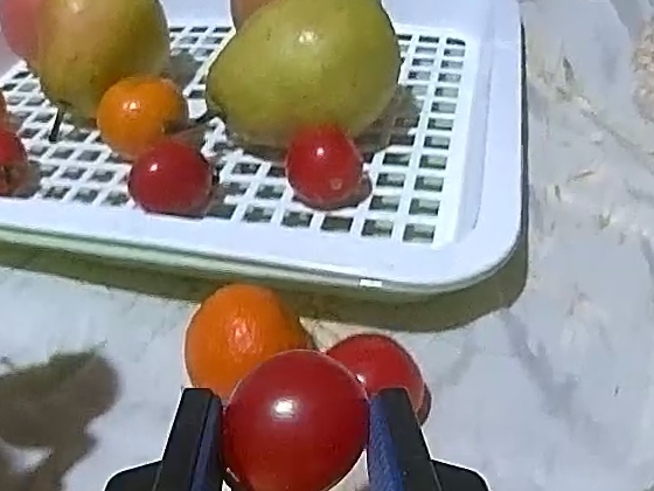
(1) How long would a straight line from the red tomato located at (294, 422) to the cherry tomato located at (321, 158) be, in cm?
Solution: About 16.6 cm apart.
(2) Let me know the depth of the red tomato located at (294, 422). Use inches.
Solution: About 4.5 in from the camera.
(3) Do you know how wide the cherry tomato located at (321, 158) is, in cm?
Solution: Approximately 2.8 cm.
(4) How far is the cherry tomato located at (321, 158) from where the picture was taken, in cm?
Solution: Close to 26.9 cm.
